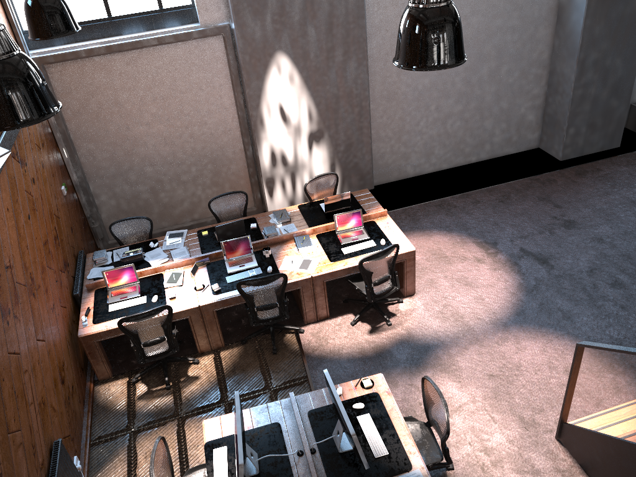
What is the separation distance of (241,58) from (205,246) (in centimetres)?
271

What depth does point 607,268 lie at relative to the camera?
737 cm

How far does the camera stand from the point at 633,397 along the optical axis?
13.7 ft

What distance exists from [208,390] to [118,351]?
1.47 m

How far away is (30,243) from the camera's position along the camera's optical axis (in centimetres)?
571

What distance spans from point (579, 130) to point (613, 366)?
21.6 ft

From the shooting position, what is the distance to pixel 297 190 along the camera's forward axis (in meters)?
9.13

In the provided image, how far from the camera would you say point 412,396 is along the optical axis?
594cm

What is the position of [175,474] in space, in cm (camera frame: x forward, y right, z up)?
(545, -141, -233)

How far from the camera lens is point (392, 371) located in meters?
6.26

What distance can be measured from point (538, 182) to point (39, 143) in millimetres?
7680

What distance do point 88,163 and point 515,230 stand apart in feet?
21.3

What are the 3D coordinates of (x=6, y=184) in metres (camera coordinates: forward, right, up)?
(5.42, -3.07, 0.54)

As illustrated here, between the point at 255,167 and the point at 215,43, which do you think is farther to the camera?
the point at 255,167

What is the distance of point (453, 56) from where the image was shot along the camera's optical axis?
3182 mm

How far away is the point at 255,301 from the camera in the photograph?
642cm

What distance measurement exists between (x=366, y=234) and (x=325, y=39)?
2.96m

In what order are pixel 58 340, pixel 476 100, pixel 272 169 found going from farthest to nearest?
pixel 476 100, pixel 272 169, pixel 58 340

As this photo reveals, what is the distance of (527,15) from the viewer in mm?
9030

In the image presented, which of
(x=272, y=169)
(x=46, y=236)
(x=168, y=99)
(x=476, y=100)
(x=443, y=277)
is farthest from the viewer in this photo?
(x=476, y=100)

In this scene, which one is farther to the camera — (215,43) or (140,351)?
(215,43)

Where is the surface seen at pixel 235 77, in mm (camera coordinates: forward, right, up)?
(8143, -1226, 2374)
